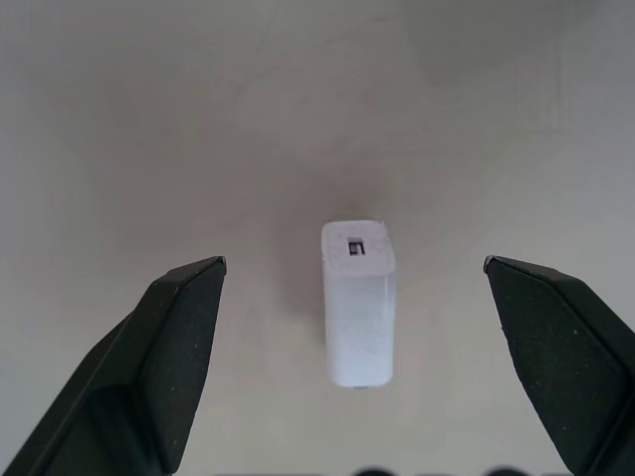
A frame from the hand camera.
Guess how far the small white boxy plastic charger seen at (358, 304) is from the lens. Answer in a sentence.
Answer:
That's 0.118m.
depth of the surface at (259, 222) relative to the surface at (592, 445), how much more
Answer in a sentence.
Answer:
The surface at (259, 222) is farther by 0.078m.
Need the farther of the surface at (275, 270) and the surface at (253, 54) from the camera. Tell me briefly.
Answer:
Probably the surface at (275, 270).
Out of the surface at (141, 325) and the surface at (427, 109), which one is the farther away? Answer in a sentence.
Answer:
The more distant is the surface at (427, 109).
